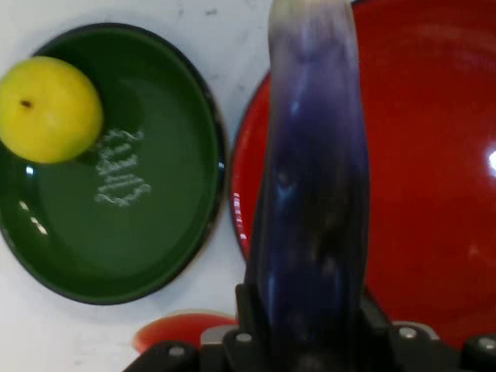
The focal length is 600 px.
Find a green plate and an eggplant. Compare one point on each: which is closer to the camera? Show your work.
Green plate: pixel (143, 243), depth: about 49.5 cm
Eggplant: pixel (312, 212), depth: about 15.2 cm
Compare the depths: 15.2 < 49.5
Answer: eggplant
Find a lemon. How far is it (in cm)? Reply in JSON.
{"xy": [48, 108], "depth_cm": 45.2}
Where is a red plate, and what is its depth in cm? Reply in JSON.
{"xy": [440, 174], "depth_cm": 40.3}
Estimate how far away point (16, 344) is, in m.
0.563
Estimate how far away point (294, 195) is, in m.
0.153
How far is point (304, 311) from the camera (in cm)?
15.6
